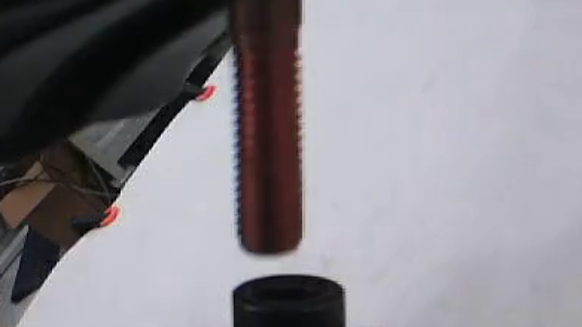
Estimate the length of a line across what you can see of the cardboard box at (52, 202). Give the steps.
Actual size ≈ 26.7 cm
Endpoints: (29, 227), (88, 165)
Size in pixels = √((88 − 29)² + (227 − 165)²) = 86 px
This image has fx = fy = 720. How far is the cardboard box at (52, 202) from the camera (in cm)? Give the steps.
Distance = focal length × actual size / size in pixels = 720 × 26.7 / 86 = 223.5 cm
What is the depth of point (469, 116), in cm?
44.3
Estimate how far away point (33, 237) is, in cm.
275.8
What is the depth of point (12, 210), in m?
2.340
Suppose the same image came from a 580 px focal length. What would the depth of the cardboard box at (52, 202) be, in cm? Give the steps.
Distance = focal length × actual size / size in pixels = 580 × 26.7 / 86 = 180.1 cm
